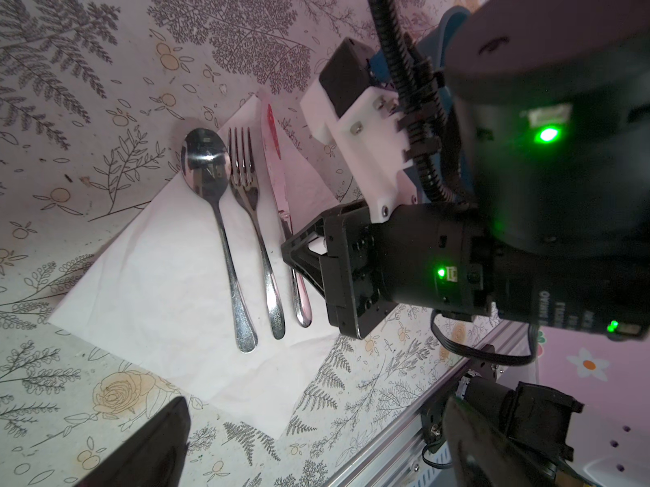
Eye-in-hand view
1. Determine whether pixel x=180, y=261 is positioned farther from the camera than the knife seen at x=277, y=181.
No
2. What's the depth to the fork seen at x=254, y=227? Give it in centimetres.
~22.9 centimetres
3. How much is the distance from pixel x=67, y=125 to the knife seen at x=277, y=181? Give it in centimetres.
~13.7 centimetres
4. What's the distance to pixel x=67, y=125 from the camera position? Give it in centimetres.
~16.1 centimetres
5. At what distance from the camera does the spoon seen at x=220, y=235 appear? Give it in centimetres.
~21.3 centimetres
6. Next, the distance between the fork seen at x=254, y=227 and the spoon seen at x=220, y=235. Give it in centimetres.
~2.8 centimetres
